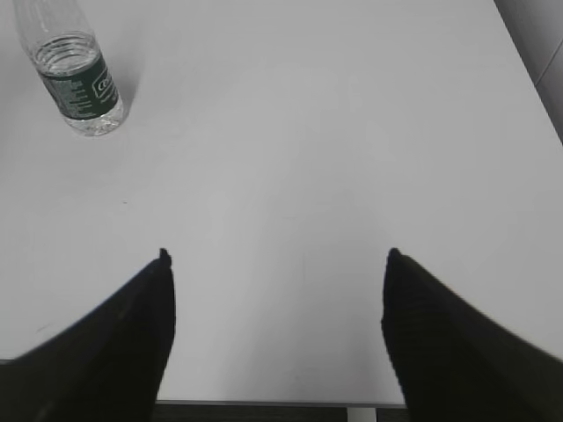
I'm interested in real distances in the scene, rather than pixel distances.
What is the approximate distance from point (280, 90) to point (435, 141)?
7.00 inches

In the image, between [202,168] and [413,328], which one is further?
[202,168]

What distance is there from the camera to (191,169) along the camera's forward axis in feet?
1.39

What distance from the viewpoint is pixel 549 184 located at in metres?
0.42

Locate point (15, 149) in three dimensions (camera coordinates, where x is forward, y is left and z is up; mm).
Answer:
(436, 269, 46)

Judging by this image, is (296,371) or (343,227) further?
(343,227)

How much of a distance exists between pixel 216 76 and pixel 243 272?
25.2 centimetres

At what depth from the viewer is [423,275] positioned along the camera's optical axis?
0.11 m

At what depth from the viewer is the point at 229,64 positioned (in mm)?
518

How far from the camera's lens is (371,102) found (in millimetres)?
483

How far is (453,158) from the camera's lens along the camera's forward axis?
1.431ft

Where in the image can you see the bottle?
[77, 74]

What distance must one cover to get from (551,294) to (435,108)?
0.22 m

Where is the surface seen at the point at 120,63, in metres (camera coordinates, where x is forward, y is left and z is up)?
(0.516, 0.194, 0.156)

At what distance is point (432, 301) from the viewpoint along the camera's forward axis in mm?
93

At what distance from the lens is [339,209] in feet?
1.31

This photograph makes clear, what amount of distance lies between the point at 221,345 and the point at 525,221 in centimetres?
28.8

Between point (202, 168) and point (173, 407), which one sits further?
point (202, 168)
